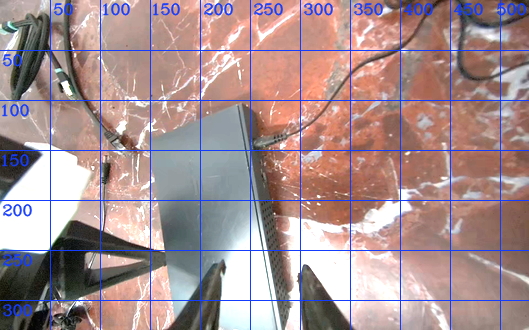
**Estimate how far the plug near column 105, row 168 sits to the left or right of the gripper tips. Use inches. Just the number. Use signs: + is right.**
-7.6

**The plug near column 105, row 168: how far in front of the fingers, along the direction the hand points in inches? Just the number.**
6.0

